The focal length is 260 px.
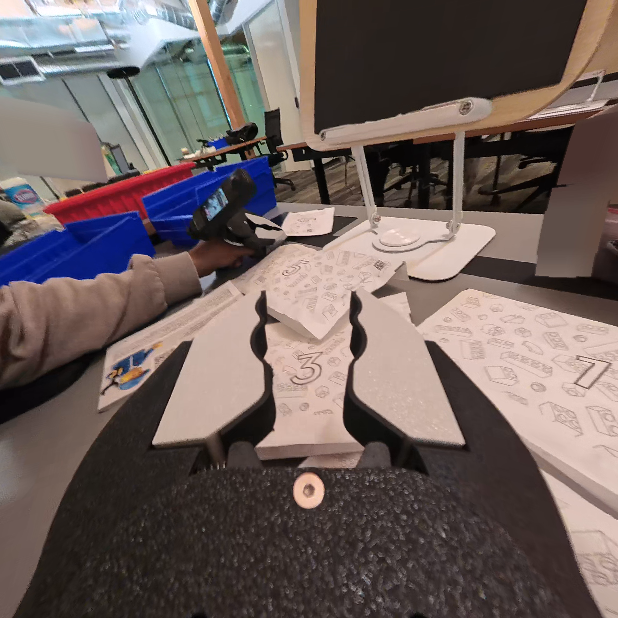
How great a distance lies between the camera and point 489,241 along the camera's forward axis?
35.5 cm

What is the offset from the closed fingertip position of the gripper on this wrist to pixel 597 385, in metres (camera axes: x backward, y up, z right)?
(-0.017, -0.056, 0.179)

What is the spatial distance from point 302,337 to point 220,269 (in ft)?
0.96

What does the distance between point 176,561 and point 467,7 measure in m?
0.40

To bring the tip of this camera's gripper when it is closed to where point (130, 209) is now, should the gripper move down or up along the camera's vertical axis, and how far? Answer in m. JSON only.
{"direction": "up", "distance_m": 0.285}

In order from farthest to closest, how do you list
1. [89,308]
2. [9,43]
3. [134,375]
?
[9,43], [89,308], [134,375]

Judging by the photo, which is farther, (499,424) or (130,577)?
(499,424)

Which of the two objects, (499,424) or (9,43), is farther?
(9,43)

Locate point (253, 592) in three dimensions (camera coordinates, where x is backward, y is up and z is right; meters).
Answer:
(-0.038, -0.042, -0.008)

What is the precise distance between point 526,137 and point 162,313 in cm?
169.0

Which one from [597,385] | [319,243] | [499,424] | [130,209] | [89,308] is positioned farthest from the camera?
[130,209]

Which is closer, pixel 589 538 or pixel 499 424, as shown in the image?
pixel 499 424

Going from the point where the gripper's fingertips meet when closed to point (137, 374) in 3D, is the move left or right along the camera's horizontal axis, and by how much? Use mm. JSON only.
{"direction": "left", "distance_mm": 201}

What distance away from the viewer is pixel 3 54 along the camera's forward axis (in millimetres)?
4085

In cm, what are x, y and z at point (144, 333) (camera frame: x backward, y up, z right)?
(-37.2, -3.6, -23.6)

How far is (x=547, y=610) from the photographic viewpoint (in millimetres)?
37

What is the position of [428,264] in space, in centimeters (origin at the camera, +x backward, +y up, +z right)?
(-34.3, 5.9, 15.8)

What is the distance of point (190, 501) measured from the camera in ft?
0.16

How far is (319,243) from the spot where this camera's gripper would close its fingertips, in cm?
36.9

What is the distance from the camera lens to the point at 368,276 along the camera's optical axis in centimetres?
29.8

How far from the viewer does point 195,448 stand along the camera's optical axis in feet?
0.20

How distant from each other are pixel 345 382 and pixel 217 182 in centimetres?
56.9

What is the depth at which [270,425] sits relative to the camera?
77mm

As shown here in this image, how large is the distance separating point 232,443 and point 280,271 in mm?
321

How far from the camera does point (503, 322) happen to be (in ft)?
0.76

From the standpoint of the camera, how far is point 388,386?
0.07m

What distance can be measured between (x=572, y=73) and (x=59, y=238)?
2.910 feet
